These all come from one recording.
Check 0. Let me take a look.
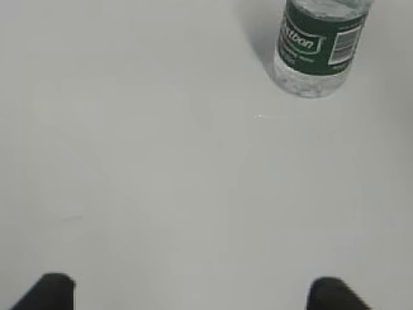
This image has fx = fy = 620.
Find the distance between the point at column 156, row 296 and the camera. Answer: ~37.8 cm
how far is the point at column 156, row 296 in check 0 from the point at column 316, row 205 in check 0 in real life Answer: ~12.5 cm
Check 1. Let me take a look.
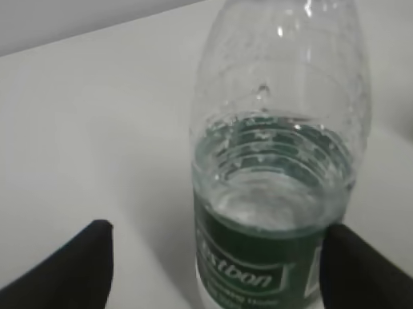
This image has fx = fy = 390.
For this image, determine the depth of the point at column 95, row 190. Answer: ~24.7 cm
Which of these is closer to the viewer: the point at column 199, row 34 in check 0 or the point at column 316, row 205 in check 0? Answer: the point at column 316, row 205 in check 0
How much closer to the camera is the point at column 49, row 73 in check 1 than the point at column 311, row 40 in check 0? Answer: 8.2 cm
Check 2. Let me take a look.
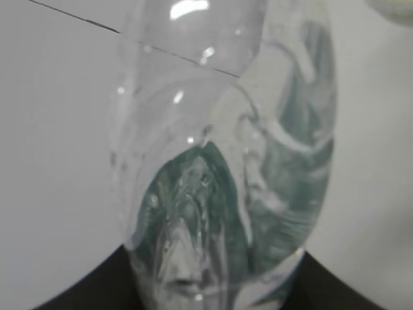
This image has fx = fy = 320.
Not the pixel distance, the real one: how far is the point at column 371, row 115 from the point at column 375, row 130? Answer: ~1.6 cm
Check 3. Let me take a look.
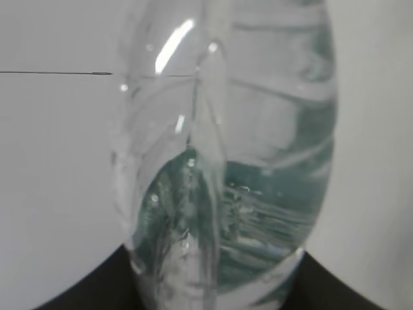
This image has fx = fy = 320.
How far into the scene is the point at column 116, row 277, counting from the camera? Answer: ~7.5 cm
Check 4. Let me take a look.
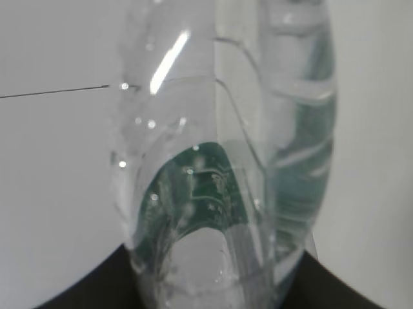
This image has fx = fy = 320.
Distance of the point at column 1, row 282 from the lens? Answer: ~28.2 cm
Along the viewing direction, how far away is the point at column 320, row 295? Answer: ~7.0 cm
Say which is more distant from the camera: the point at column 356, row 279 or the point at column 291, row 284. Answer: the point at column 356, row 279
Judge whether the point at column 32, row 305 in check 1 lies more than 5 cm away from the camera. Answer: yes
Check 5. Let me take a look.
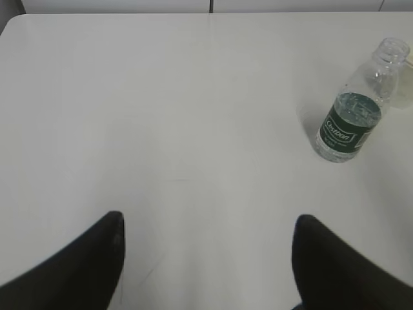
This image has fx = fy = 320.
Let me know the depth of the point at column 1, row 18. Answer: ~68.1 cm
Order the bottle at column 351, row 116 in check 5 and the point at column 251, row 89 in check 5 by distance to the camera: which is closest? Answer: the bottle at column 351, row 116 in check 5
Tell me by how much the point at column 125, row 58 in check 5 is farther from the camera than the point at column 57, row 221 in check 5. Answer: ~21.1 cm
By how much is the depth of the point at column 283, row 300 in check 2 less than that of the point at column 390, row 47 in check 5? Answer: 26.3 cm
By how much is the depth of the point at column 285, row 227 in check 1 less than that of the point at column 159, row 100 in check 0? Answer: 35.4 cm
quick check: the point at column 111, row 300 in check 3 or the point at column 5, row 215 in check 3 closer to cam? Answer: the point at column 111, row 300 in check 3
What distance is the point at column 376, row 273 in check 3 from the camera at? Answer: ~22.9 cm
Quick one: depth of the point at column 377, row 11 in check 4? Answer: ~26.1 cm
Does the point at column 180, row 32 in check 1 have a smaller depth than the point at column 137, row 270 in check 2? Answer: no
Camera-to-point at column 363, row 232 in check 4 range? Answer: ~26.9 cm
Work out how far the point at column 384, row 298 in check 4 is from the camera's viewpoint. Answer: ~24.5 cm
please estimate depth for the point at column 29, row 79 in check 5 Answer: ~53.6 cm
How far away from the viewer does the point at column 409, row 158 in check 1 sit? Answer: ~26.0 cm
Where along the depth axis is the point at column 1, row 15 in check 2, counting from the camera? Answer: ~35.9 cm
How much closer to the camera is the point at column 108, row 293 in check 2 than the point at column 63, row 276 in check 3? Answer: 20.6 cm
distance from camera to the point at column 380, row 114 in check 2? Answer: ~26.0 cm
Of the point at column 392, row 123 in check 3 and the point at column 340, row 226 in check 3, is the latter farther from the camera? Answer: yes
